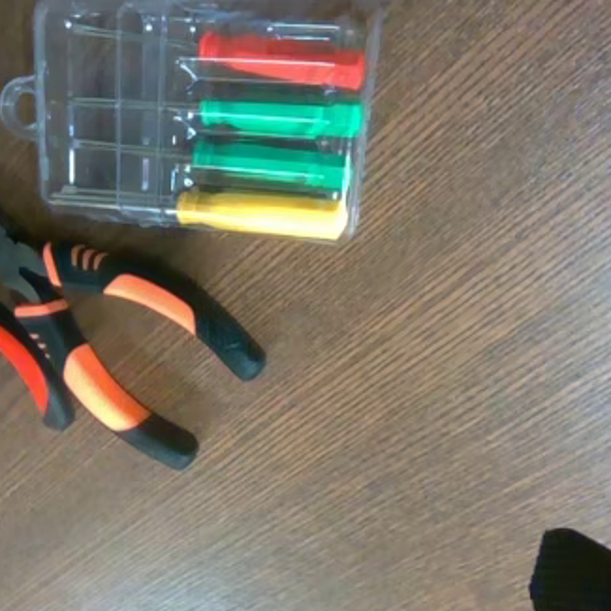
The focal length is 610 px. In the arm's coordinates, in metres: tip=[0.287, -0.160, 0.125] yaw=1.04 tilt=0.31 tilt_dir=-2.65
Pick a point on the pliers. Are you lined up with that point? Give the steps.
Pliers: pixel (49, 269)
Going straight down, the gripper lands at: (339, 337)
Error right in the picture ≈ -0.106 m
Error up in the picture ≈ 0.021 m
Picture right, in the arm's axes = (cos(yaw), sin(yaw)) = (cos(1.04), sin(1.04)) = (0.506, 0.862)
Picture up, in the arm's axes = (-sin(yaw), cos(yaw)) = (-0.862, 0.506)
Move = error right × picture right + error up × picture up = -0.106 × (0.506, 0.862) + 0.021 × (-0.862, 0.506) = (-0.072, -0.081) m
New position = tip + move = (0.287, -0.160) + (-0.072, -0.081) = (0.215, -0.241) m
Distance to move = √((-0.072)² + (-0.081)²) = 0.108 m
Lined up (within 0.02 m)? 0.108 ≥ 0.02, so no
